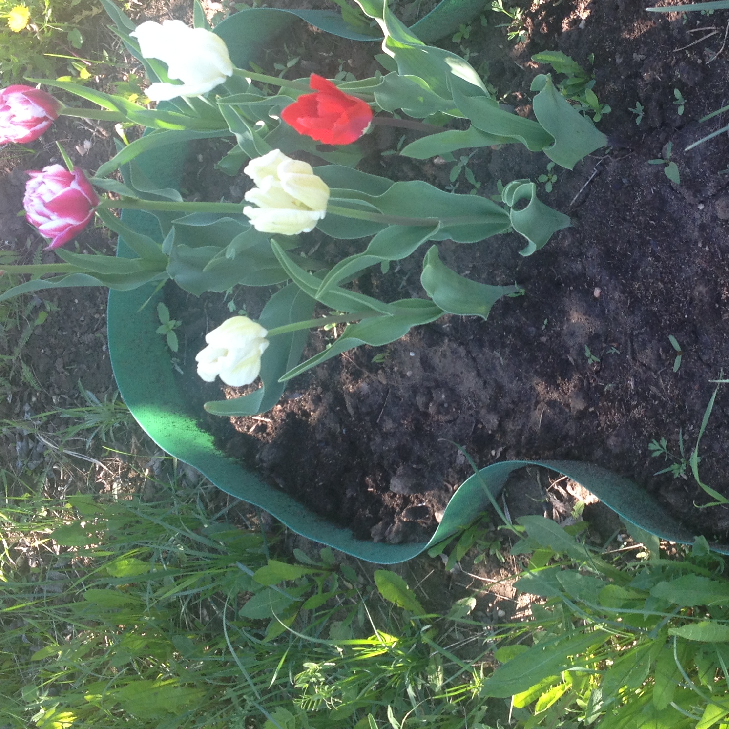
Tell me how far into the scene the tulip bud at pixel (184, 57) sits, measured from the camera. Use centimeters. 85.2 cm, roughly.
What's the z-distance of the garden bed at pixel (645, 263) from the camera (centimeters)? Looks like 95.1 cm.
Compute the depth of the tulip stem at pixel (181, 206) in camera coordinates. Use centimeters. About 89.7 cm.
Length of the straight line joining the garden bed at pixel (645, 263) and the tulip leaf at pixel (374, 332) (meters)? Roughly 0.237 m.
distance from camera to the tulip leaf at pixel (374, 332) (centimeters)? 88.0 cm.
